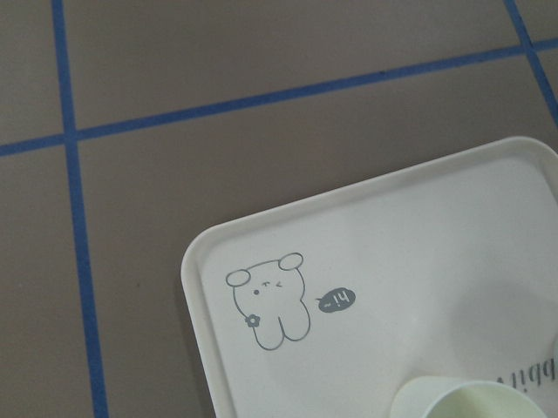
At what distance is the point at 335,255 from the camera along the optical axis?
0.311 m

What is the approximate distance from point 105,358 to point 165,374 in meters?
0.045

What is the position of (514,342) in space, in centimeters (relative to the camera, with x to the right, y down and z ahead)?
(17.4, 9.7, 29.8)

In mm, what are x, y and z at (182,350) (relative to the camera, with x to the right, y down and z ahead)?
(-70, 101, 294)

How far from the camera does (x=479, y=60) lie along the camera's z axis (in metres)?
0.353

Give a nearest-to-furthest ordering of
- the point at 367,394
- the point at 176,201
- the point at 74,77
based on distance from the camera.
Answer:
the point at 367,394
the point at 176,201
the point at 74,77

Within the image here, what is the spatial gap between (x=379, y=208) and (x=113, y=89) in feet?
0.791

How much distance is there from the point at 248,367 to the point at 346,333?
0.075 meters

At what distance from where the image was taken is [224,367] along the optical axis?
29.0cm

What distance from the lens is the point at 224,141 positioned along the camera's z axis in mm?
331

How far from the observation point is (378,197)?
32.2 centimetres

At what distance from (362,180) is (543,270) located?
0.507 ft

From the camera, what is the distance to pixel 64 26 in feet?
1.158

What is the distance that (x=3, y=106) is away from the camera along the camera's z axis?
334mm

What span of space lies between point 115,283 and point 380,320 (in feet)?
0.655

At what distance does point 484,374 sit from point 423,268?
8.6cm

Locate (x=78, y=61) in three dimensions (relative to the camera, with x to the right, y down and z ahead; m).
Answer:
(-0.172, -0.128, 0.346)

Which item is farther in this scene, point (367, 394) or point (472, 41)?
point (472, 41)

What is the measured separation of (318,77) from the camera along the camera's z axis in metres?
0.346

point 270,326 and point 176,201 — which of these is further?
point 176,201

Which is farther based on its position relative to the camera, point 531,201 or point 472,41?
point 472,41

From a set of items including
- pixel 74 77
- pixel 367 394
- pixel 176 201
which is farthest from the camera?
pixel 74 77

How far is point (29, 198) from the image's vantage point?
317mm
